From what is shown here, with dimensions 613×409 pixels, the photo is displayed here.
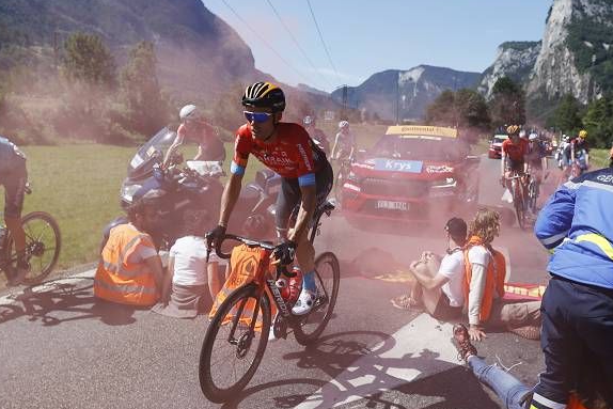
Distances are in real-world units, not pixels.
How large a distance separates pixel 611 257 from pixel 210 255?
14.4 feet

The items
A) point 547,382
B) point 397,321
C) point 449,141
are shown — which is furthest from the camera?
point 449,141

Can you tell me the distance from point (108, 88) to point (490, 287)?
158ft

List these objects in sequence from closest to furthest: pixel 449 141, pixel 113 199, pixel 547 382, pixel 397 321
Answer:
pixel 547 382 → pixel 397 321 → pixel 449 141 → pixel 113 199

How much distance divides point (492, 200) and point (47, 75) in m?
46.7

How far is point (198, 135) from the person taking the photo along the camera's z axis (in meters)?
8.57

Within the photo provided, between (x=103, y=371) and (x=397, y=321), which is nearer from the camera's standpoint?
(x=103, y=371)

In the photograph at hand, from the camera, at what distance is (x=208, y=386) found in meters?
3.81

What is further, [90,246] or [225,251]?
[90,246]

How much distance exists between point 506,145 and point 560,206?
340 inches

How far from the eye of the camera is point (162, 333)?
5308mm

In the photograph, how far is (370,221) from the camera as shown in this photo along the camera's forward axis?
9892 millimetres

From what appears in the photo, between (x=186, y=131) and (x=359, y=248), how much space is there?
3.26 metres

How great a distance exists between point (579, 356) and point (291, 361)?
2543mm

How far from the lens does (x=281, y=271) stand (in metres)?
4.36

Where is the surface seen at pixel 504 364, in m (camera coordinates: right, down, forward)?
(1.76, 1.42, 4.54)

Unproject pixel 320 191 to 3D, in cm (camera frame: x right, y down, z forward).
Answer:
(15, -11, 506)

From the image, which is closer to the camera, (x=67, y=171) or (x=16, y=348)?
(x=16, y=348)

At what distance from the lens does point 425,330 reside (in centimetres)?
532

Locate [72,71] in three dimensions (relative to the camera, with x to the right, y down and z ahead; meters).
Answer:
(-18.83, -10.67, 47.79)

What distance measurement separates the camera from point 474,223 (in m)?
5.19

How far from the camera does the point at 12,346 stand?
5.06 metres

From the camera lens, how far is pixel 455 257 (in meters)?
5.28
